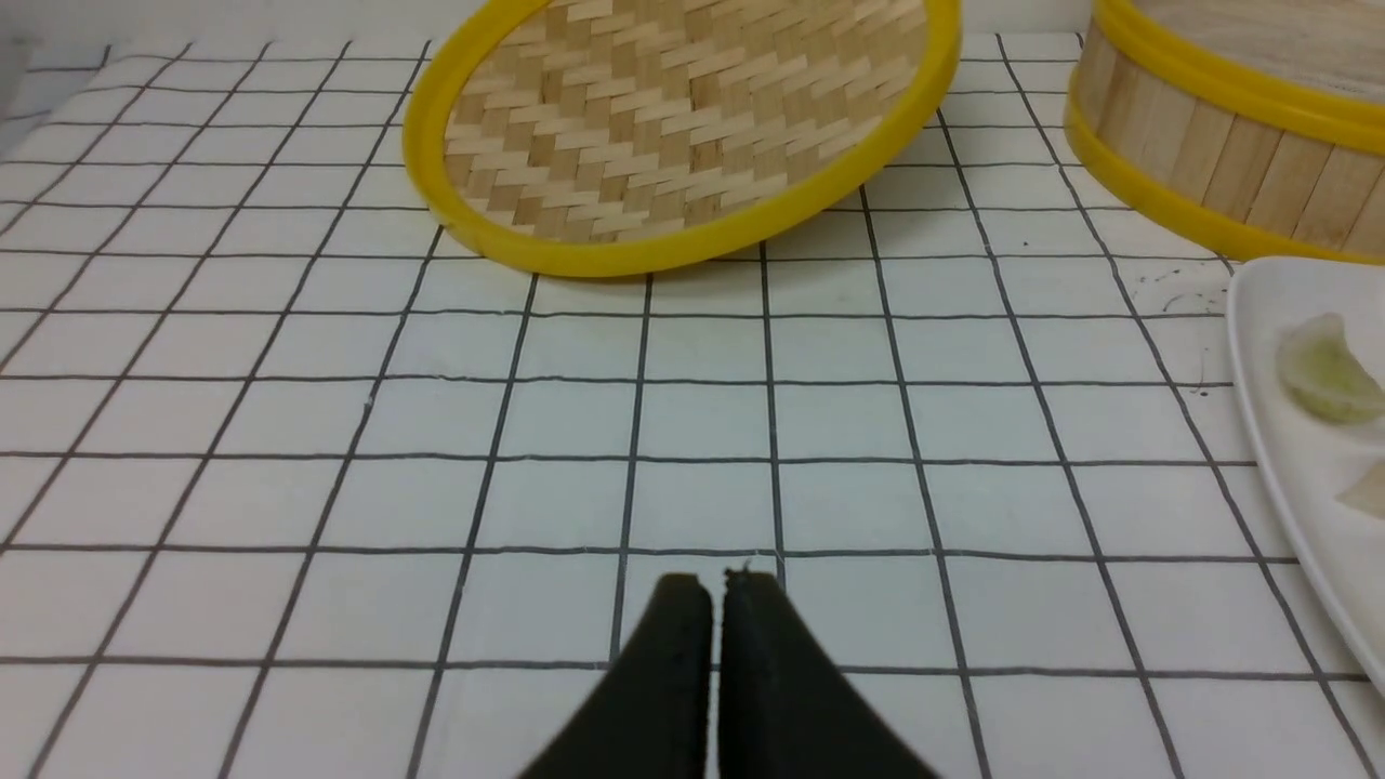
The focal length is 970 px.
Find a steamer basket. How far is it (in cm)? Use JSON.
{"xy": [636, 131], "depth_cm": 43.3}
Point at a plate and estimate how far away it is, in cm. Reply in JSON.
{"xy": [1315, 458], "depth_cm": 31.5}
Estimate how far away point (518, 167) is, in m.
0.423
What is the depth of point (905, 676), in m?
0.259
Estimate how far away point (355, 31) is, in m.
0.546
